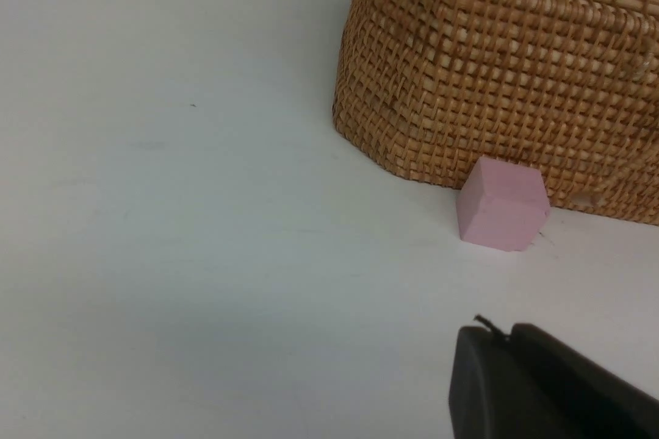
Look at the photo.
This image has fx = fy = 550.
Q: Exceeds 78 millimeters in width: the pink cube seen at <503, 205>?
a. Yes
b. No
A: b.
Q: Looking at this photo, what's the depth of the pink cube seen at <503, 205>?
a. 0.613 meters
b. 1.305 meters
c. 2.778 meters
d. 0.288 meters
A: d.
